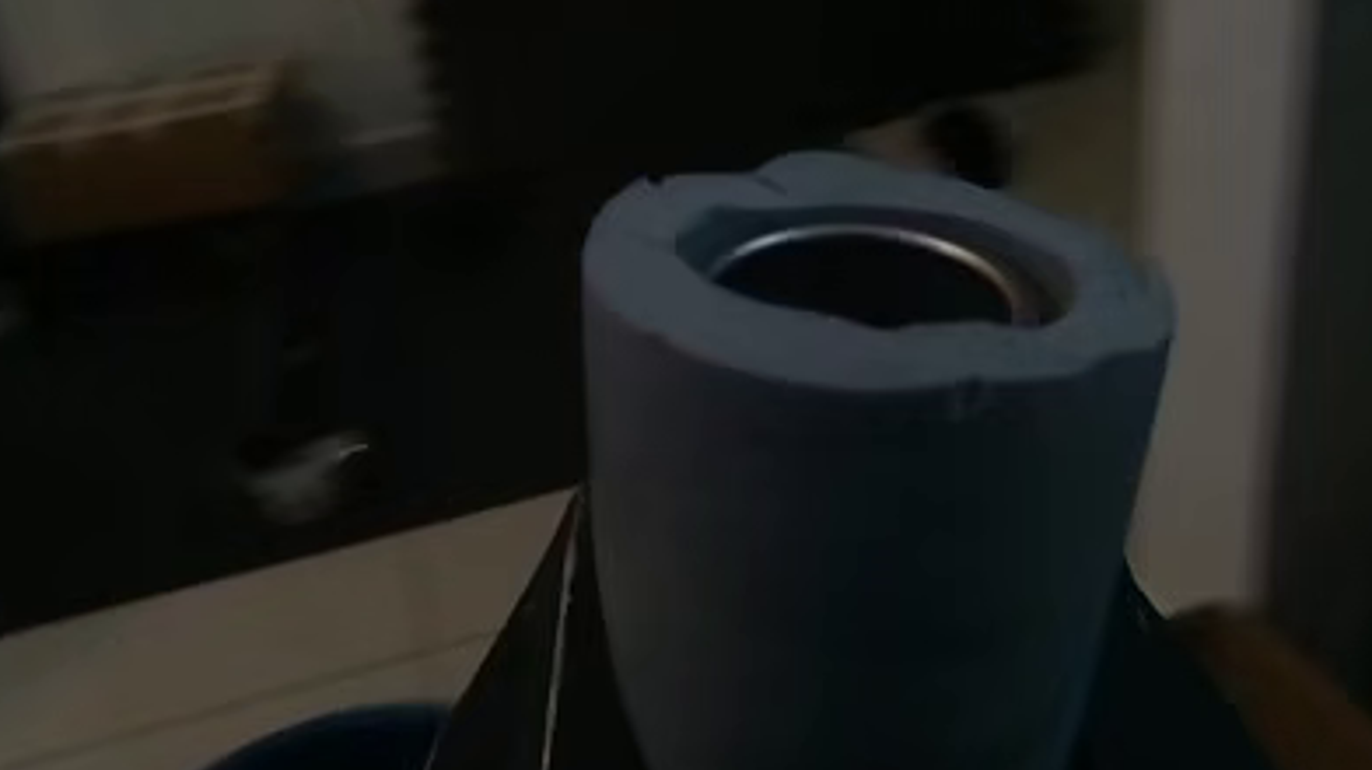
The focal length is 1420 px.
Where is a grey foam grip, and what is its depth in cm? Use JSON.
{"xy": [859, 530], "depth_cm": 5.7}
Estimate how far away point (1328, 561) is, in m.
0.87
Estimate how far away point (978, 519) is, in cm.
5.7
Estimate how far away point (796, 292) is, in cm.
7.5
